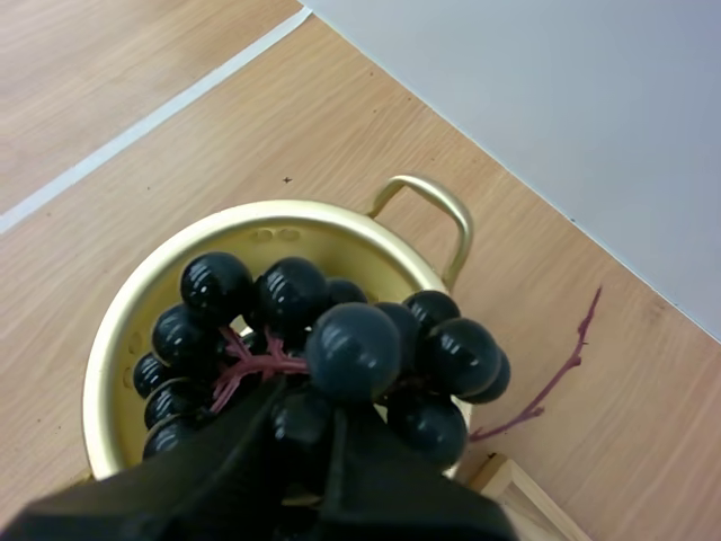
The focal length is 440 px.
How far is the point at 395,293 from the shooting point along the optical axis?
21.4cm

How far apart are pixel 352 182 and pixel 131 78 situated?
7.45 inches

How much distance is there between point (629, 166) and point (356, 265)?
6.35 inches

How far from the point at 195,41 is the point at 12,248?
0.660ft

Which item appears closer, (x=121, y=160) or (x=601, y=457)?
(x=601, y=457)

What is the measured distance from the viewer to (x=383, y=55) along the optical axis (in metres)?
0.33

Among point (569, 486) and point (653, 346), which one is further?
point (653, 346)

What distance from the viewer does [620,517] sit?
0.23 m

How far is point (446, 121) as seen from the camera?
0.32 meters

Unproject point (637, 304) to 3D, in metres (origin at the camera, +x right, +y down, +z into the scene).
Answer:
(0.174, 0.019, 0.275)

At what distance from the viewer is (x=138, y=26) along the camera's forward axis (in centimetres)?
34.4

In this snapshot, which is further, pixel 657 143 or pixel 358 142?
pixel 358 142

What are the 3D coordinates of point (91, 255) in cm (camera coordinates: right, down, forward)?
(-17.5, -1.3, 27.9)

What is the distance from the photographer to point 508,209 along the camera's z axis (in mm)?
297

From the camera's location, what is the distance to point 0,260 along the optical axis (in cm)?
27.5

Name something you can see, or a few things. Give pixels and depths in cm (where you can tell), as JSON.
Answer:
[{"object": "grapes", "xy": [339, 339]}, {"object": "pot", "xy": [125, 339], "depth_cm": 19.6}, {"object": "loose purple stem", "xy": [558, 373], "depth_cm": 26.1}]

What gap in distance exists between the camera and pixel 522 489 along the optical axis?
0.22m

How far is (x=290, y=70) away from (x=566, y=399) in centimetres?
30.0
